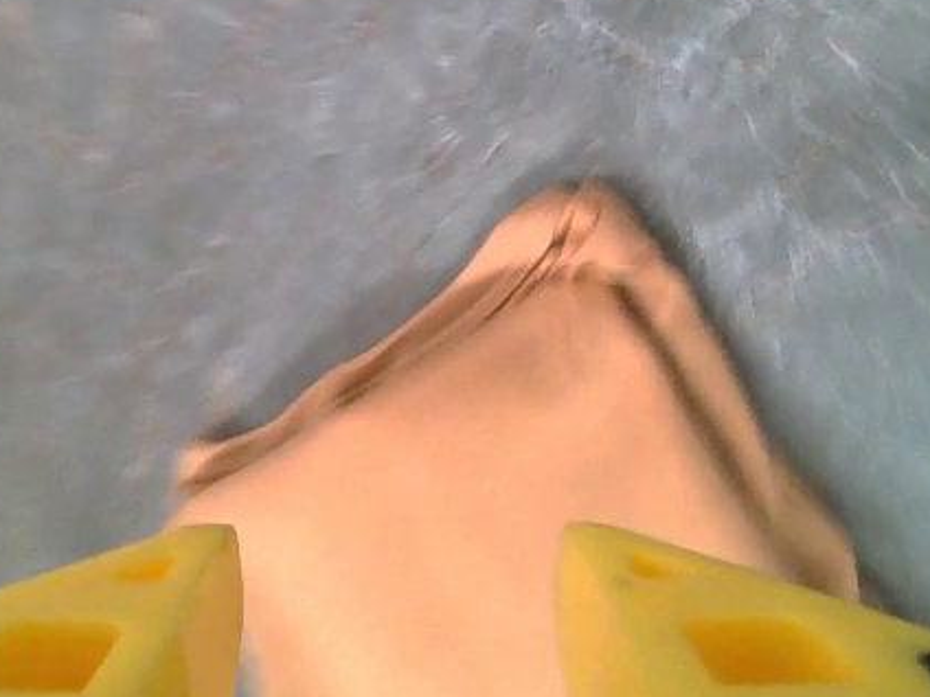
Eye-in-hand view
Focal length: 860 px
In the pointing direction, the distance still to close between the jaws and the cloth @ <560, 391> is 0.097 metres.
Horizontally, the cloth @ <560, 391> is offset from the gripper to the right.
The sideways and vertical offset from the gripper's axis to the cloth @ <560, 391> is 0.038 metres to the right and 0.048 metres down.
